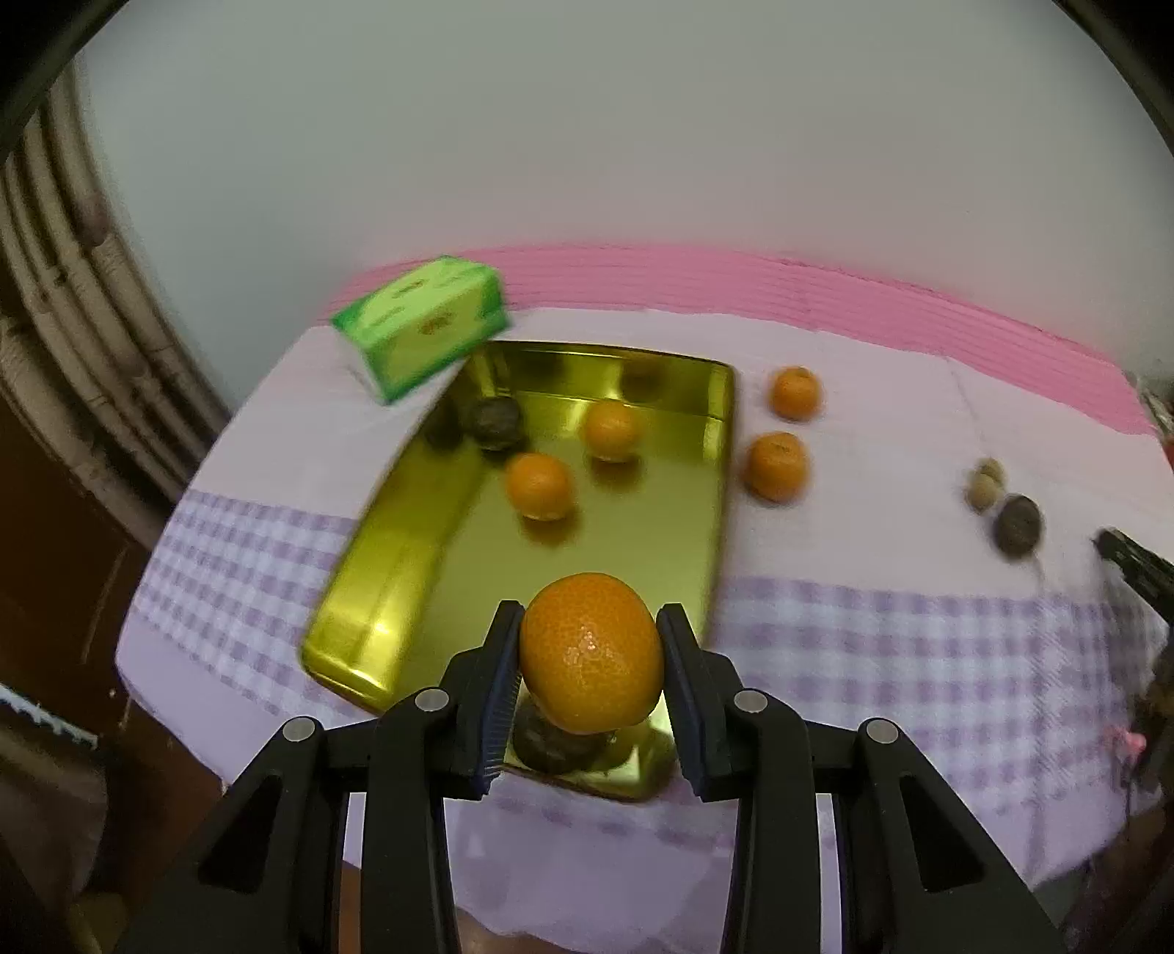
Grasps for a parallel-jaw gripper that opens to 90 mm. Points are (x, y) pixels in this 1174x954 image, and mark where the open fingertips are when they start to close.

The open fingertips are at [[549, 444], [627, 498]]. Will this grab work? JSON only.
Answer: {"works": false, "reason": "slips"}

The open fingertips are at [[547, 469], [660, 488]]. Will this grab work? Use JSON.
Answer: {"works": false, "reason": "misses"}

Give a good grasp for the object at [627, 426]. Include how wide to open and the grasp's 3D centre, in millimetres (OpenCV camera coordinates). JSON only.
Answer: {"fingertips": [[566, 449], [657, 442]], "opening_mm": 56, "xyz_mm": [14, -31, 275]}

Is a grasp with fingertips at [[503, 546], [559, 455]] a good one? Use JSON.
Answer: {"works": true}

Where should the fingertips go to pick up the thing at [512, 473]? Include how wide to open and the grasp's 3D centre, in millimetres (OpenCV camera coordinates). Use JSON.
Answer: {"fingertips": [[496, 515], [592, 486]], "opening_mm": 58, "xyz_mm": [-26, 2, 256]}

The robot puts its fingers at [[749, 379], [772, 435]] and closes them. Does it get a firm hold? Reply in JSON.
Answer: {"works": false, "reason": "slips"}

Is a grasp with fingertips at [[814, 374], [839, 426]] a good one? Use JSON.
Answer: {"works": false, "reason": "slips"}

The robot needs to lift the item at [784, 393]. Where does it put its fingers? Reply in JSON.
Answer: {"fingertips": [[754, 409], [834, 401]]}

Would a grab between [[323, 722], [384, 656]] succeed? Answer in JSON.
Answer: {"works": true}

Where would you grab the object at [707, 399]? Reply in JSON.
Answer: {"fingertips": [[681, 528], [748, 542]]}

